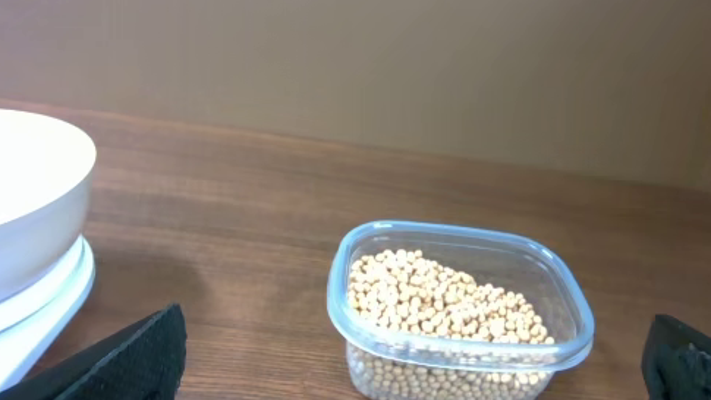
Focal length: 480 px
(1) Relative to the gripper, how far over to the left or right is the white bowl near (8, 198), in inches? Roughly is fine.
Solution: left by 11
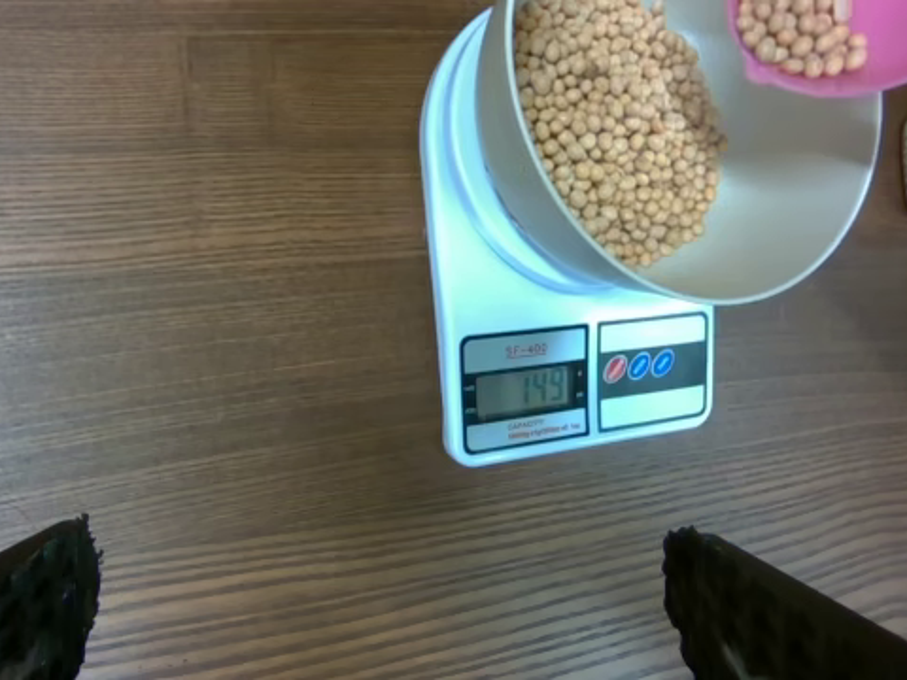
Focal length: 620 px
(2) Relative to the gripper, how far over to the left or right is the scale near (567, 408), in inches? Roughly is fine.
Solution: right by 3
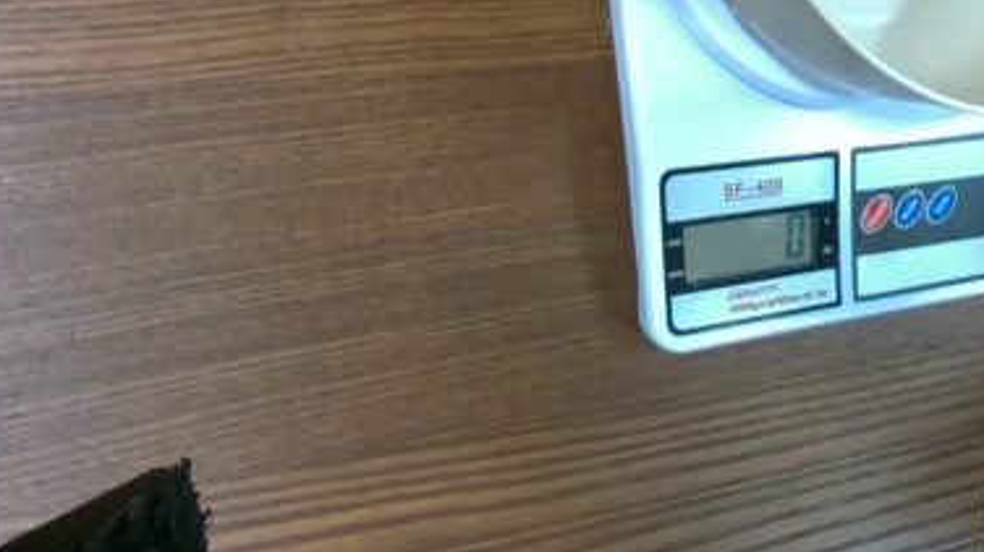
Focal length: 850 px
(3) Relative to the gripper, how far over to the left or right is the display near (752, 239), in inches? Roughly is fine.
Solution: right by 2
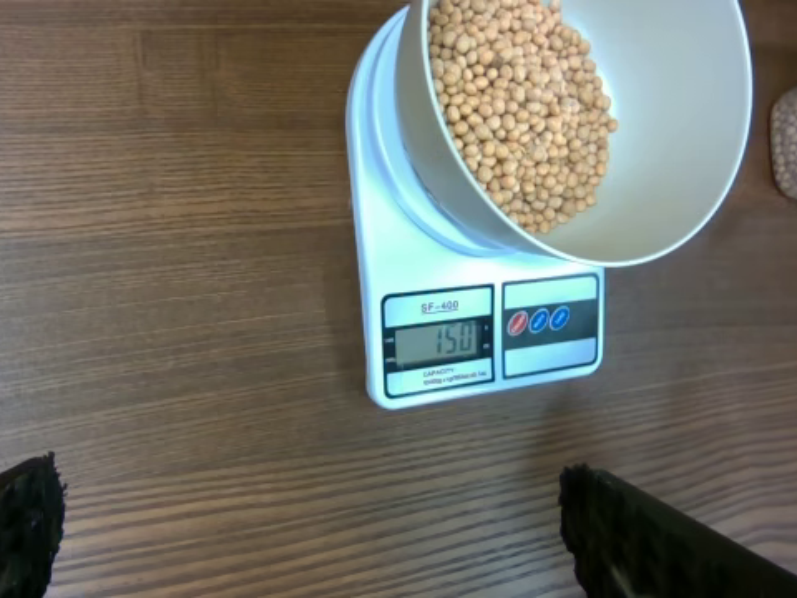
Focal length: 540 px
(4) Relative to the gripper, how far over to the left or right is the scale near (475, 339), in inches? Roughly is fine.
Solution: right by 3
